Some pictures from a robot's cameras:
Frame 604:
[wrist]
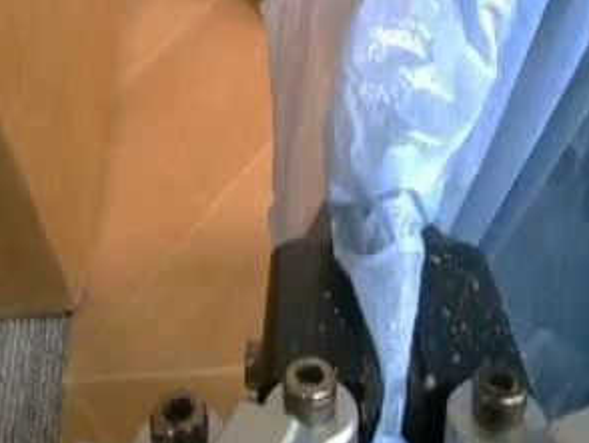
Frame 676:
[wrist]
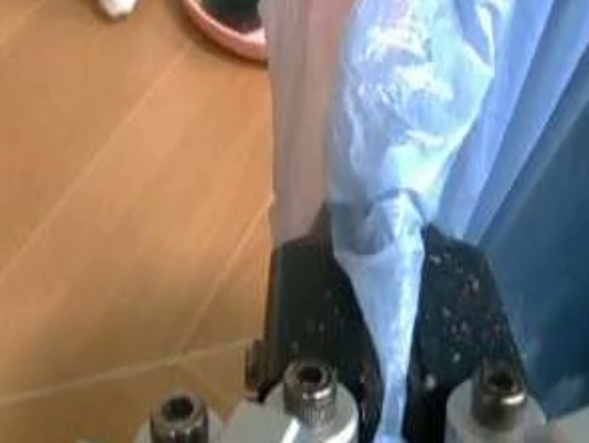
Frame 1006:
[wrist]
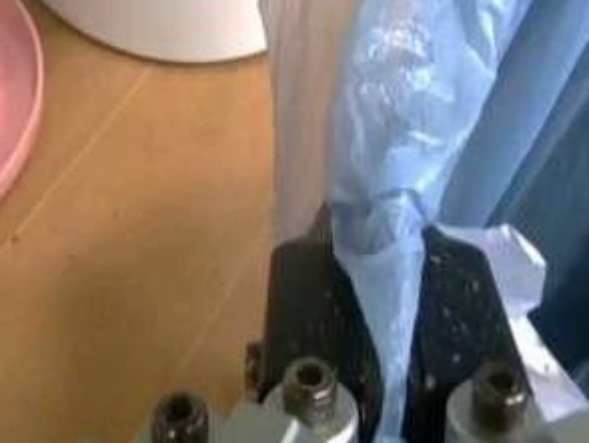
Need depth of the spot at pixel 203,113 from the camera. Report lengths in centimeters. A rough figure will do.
52
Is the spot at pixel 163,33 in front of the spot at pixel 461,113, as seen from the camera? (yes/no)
no
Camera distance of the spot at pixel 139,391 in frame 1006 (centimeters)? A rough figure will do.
42
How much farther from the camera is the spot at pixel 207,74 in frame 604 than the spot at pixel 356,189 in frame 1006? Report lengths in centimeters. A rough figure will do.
51
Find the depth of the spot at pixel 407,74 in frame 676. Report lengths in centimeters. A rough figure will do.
10
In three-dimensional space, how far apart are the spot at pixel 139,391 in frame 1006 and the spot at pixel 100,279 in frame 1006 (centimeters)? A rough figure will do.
7
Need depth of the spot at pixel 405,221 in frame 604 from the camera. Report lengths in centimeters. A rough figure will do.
10
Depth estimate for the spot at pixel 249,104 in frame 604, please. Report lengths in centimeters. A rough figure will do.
60
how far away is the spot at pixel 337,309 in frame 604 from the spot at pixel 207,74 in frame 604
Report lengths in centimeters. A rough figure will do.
53
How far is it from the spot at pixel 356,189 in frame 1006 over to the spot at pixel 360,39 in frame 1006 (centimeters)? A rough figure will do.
2
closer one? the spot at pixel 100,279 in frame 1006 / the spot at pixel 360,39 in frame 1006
spot at pixel 360,39 in frame 1006
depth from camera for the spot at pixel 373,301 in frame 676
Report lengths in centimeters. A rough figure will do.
10
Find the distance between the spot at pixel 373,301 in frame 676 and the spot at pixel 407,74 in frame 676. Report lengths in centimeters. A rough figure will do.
3
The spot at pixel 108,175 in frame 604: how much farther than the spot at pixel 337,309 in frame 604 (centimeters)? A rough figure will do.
45
